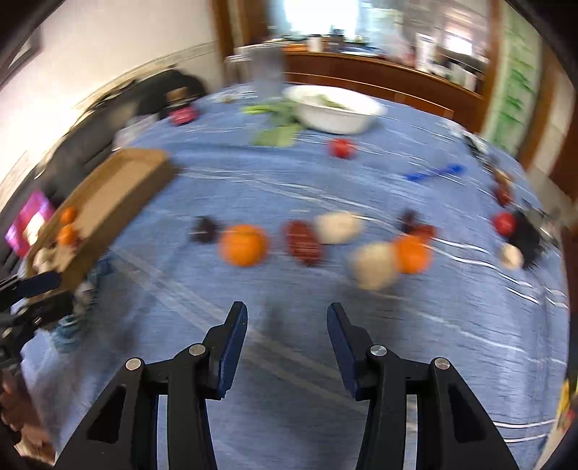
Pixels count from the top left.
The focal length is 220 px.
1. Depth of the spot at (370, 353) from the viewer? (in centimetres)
7.2 centimetres
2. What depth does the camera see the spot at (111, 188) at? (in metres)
0.296 metres
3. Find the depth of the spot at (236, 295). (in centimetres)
17.2 centimetres
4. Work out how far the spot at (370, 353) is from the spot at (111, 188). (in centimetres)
43.7 centimetres
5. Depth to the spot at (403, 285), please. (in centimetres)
16.3 centimetres
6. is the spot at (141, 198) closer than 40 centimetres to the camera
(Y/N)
Y
